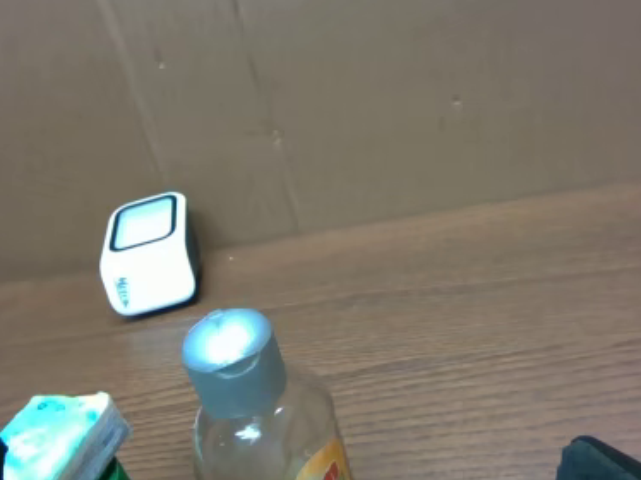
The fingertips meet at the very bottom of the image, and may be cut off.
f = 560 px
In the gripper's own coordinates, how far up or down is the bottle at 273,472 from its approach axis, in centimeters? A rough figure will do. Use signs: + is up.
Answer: -7
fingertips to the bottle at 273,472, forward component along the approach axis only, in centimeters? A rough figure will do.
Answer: 7
